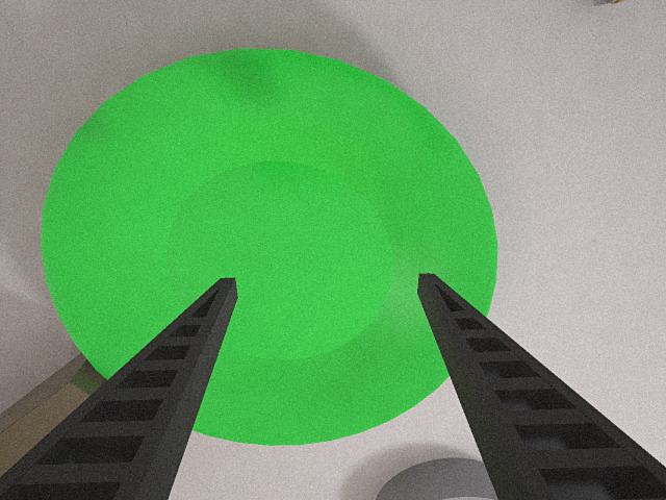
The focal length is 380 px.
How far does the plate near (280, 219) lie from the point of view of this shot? 16.2 centimeters
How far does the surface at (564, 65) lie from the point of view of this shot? 14.4 centimeters
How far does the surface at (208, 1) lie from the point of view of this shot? 13.1 centimeters
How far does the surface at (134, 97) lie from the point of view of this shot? 12.2 centimeters
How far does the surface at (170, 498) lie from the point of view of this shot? 24.7 centimeters
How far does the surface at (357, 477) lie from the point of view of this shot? 24.5 centimeters
